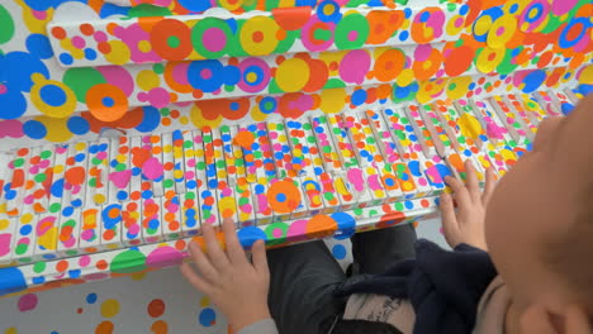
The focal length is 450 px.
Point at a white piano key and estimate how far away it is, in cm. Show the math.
Location: (202, 180)
Edges: (191, 132), (213, 225)
Size in pixels = √((213 - 191)² + (225 - 132)²) = 96 px
Actual size ≈ 13.2 cm
Depth = focal length · actual size / size in pixels = 450 · 13.2 / 96 = 61.9 cm
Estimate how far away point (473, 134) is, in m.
0.730
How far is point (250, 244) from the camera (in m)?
0.599
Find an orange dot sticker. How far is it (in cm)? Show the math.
Location: (107, 103)
Edges: (86, 92), (127, 110)
Size in pixels = √((127 - 86)² + (110 - 92)²) = 45 px
Actual size ≈ 5.9 cm
Depth = focal length · actual size / size in pixels = 450 · 5.9 / 45 = 59.0 cm
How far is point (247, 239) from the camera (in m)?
0.596
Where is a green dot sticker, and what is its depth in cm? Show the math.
Location: (351, 32)
Edges: (340, 48), (363, 17)
Size in pixels = √((363 - 340)² + (48 - 17)²) = 39 px
Actual size ≈ 5.3 cm
Depth = focal length · actual size / size in pixels = 450 · 5.3 / 39 = 61.2 cm
